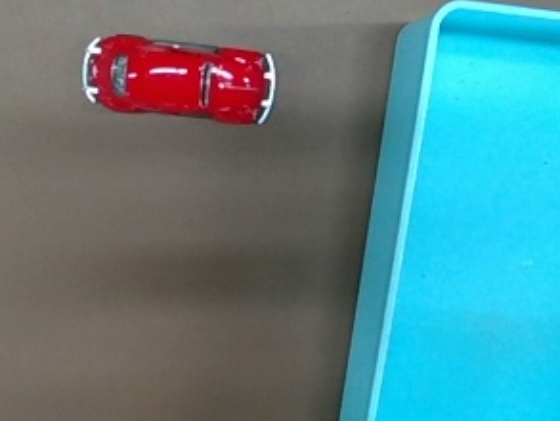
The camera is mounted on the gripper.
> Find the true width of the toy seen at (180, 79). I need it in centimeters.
4.2cm
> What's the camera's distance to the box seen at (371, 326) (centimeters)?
43.4cm
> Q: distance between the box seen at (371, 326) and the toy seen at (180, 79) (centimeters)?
18.3cm
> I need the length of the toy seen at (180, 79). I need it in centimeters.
11.8cm
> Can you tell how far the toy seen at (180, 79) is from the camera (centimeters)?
43.4cm
